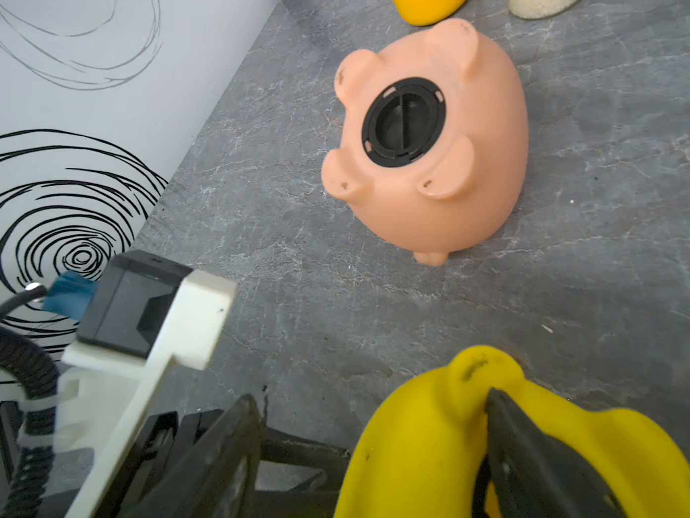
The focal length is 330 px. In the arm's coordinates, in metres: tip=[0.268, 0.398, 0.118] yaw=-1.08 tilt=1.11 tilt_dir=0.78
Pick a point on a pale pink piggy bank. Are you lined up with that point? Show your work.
Pale pink piggy bank: at (425, 169)
Where the gripper would land if lowered straight down: (474, 427)
Gap right in the image ≈ 0.019 m (measured parallel to the ground, though from here the point appears left of the landing spot)
Gap up in the image ≈ 0.086 m
Image right, in the arm's axes = (cos(yaw), sin(yaw)) = (cos(-1.08), sin(-1.08)) = (0.471, -0.882)
Image up, in the arm's axes = (-sin(yaw), cos(yaw)) = (0.882, 0.471)
Move = gap right × image right + gap up × image up = 0.019 × (0.471, -0.882) + 0.086 × (0.882, 0.471) = (0.085, 0.024) m
New position = tip + move = (0.268, 0.398) + (0.085, 0.024) = (0.353, 0.422) m
Distance to move = √(0.085² + 0.024²) = 0.088 m
Lined up (within 0.02 m)? 0.088 ≥ 0.02, so no
